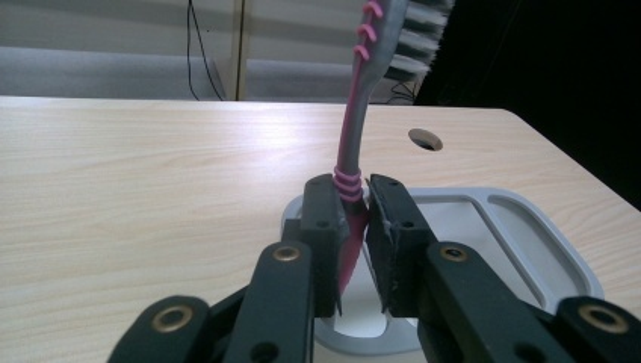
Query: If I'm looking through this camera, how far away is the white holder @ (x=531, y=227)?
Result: 18.5 centimeters
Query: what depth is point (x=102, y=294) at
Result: 20.9 centimeters
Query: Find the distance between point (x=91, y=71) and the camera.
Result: 142.9 centimeters
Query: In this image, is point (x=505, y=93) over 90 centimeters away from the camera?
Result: yes
